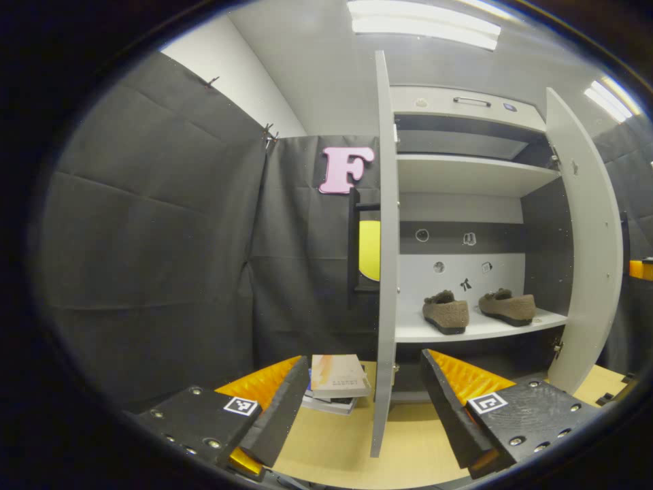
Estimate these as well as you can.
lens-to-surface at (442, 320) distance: 17.7in
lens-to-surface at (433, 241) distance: 26.4in
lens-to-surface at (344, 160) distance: 48.8in
